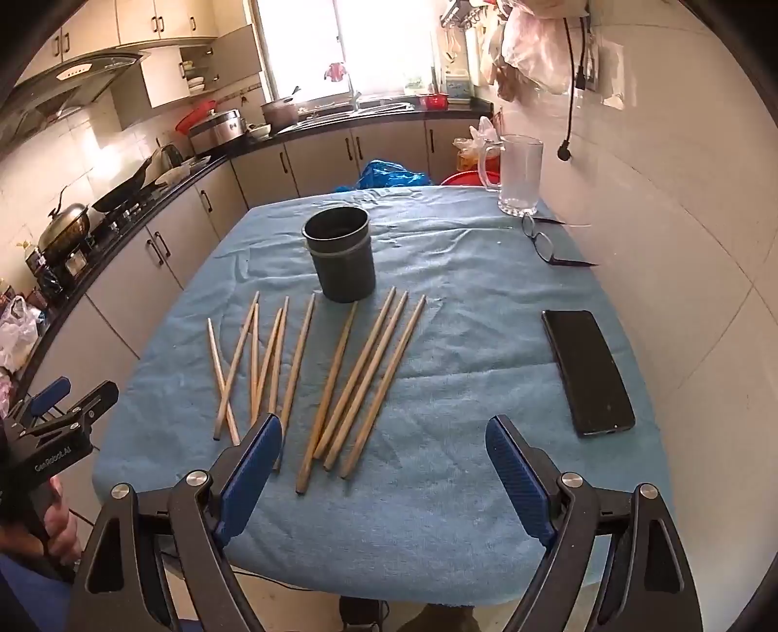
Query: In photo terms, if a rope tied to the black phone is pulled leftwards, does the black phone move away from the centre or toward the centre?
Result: Toward the centre.
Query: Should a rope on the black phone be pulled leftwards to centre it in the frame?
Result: Yes.
